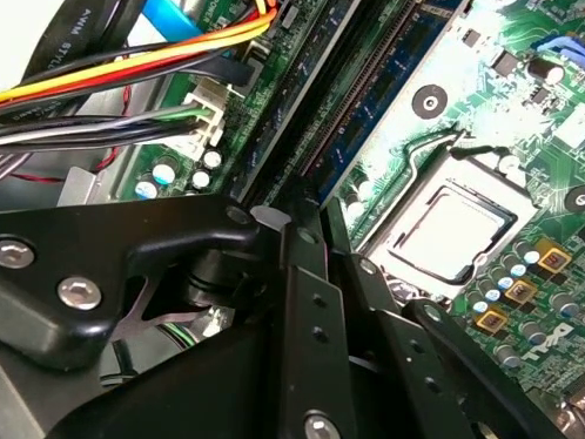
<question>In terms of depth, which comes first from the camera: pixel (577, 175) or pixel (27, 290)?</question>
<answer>pixel (27, 290)</answer>
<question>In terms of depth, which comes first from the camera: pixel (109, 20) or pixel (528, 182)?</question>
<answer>pixel (109, 20)</answer>
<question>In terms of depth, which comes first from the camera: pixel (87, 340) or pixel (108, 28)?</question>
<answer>pixel (87, 340)</answer>
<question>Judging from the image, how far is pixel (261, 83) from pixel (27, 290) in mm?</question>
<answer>109 millimetres</answer>
